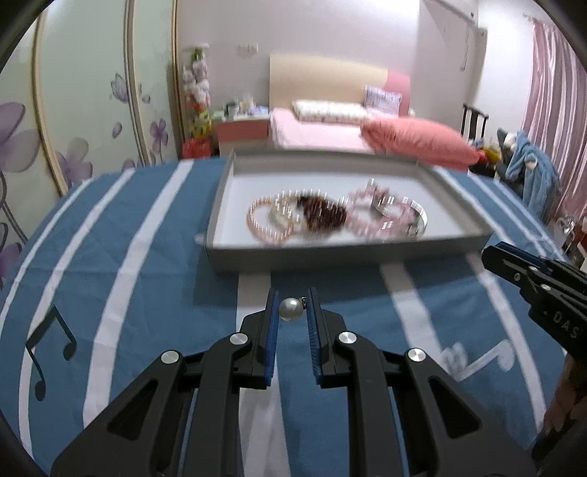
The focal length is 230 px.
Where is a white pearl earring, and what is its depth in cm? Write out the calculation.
Pixel: (291, 309)
Opposite edges: (291, 297), (291, 320)
Apparent span = 320 - 297 = 23 px
Real span ≈ 1.2 cm
Depth = focal length * real span / apparent span = 230 * 1.2 / 23 = 12.0 cm
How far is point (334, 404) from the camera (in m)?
0.114
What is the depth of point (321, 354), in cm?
7.0
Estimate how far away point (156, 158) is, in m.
1.387
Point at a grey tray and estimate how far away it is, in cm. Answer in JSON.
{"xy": [330, 257], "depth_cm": 18.3}
